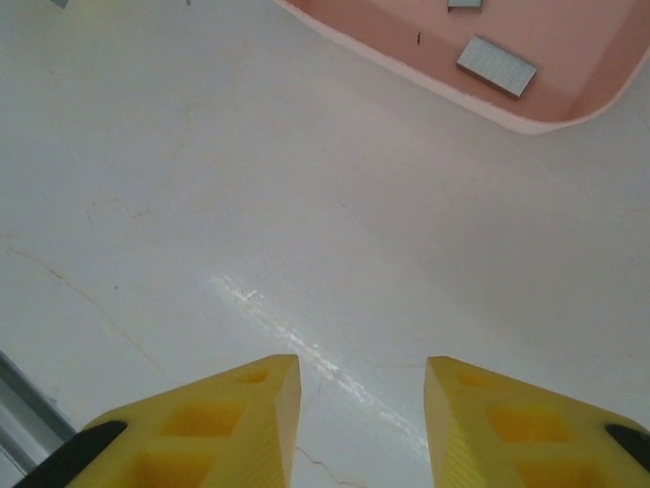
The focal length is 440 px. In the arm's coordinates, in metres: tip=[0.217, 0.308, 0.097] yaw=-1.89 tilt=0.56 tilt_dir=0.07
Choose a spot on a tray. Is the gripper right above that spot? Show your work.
Tray: pixel (583, 17)
Going straight down, the gripper lands at: (411, 312)
Gap right in the picture ~ 0.064 m
Gap up in the picture ~ 0.111 m
Picture right, in the arm's axes = (cos(yaw), sin(yaw)) = (cos(-1.89), sin(-1.89)) = (-0.314, -0.949)
Picture up, in the arm's axes = (-sin(yaw), cos(yaw)) = (0.949, -0.314)
Move = gap right * picture right + gap up * picture up = 0.064 * (-0.314, -0.949) + 0.111 * (0.949, -0.314) = (0.085, -0.096) m
New position = tip + move = (0.217, 0.308) + (0.085, -0.096) = (0.302, 0.212) m
Length of the move = sqrt(0.085**2 + (-0.096)**2) = 0.128 m
Lined up (within 0.02 m)? 0.128 >= 0.02, so no
